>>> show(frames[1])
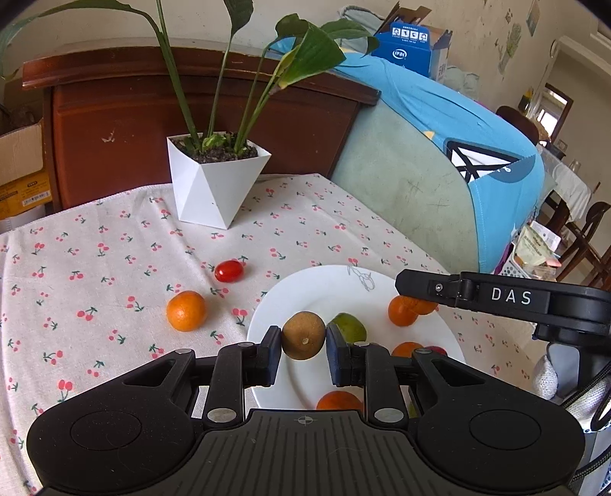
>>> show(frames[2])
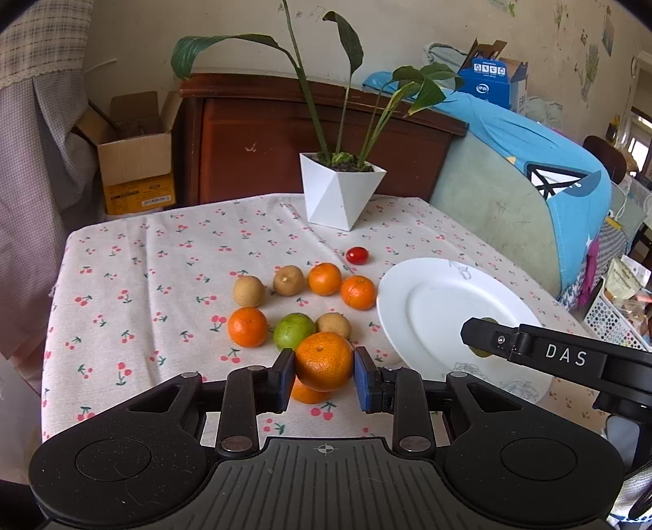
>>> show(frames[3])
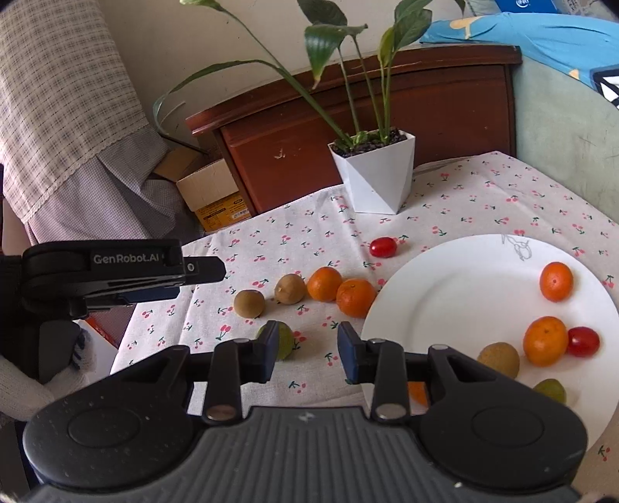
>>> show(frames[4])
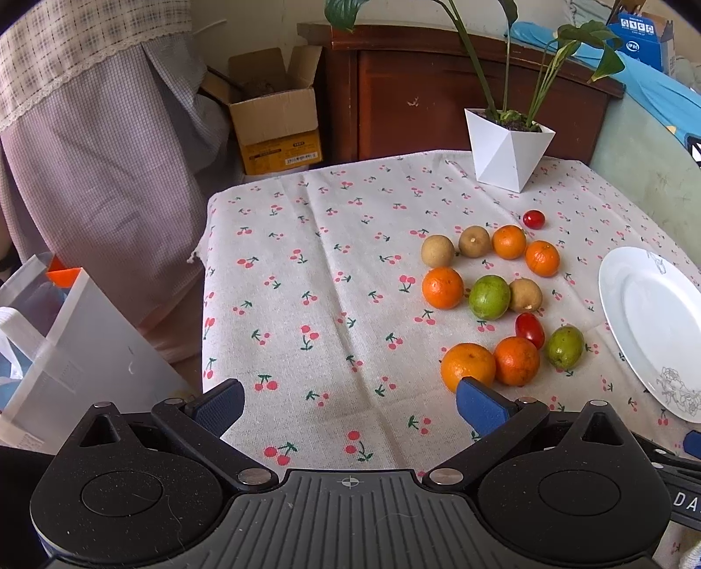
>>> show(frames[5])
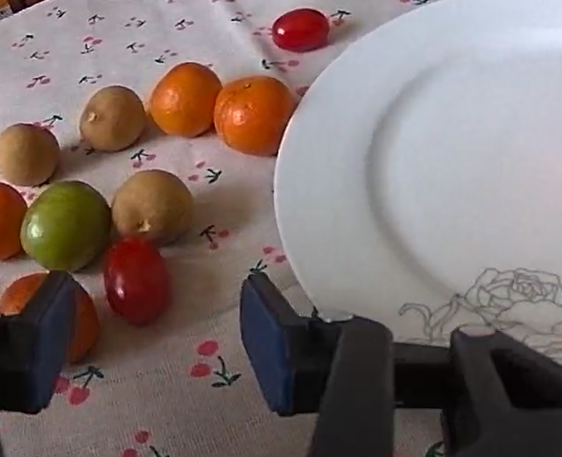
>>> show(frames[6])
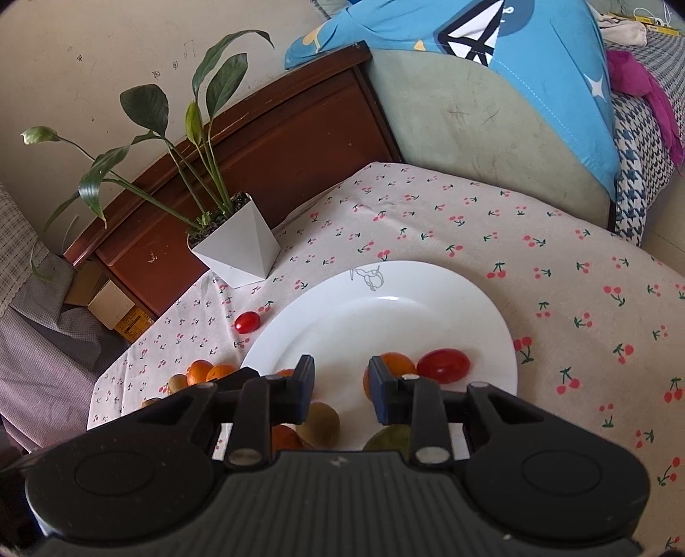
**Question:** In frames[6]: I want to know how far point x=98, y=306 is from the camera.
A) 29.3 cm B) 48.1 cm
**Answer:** B

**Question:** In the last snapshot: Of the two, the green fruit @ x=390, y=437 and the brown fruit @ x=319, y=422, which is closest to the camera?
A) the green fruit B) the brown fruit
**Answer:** A

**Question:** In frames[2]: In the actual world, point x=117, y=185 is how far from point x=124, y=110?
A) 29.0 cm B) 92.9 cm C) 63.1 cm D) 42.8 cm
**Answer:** A

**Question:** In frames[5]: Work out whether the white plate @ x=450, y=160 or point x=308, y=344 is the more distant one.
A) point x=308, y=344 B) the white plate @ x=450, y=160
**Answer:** B

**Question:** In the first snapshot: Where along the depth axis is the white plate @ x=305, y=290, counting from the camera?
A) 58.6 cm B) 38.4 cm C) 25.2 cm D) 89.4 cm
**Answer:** C

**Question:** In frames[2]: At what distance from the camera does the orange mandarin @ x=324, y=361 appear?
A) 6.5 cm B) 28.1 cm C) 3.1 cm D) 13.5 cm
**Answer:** D

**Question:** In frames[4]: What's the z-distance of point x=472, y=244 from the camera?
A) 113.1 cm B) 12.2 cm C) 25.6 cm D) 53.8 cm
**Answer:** C

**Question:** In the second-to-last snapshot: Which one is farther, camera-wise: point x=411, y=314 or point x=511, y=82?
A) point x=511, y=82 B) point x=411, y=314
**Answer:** A

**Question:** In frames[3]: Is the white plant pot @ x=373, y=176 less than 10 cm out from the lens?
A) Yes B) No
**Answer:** B

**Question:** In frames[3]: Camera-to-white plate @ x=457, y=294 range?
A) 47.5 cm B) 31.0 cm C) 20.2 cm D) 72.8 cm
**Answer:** C

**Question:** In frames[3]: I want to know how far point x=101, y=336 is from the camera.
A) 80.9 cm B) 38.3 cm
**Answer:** B

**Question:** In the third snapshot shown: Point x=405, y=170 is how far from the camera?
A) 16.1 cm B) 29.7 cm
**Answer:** B

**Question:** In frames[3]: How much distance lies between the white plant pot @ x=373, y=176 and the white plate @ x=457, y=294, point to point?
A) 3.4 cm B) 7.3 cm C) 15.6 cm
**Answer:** C

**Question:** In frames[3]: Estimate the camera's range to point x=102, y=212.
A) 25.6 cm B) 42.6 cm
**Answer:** B

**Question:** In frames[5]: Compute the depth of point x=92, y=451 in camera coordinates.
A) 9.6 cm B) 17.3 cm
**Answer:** B

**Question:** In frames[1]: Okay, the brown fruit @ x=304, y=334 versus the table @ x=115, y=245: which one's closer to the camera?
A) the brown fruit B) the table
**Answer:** A

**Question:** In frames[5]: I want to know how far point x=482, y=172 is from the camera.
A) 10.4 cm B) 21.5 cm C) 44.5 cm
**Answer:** B

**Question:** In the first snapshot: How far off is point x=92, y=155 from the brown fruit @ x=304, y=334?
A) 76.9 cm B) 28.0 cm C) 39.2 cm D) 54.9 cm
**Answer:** B

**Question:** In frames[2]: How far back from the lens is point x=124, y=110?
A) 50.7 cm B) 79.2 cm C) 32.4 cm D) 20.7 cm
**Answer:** A

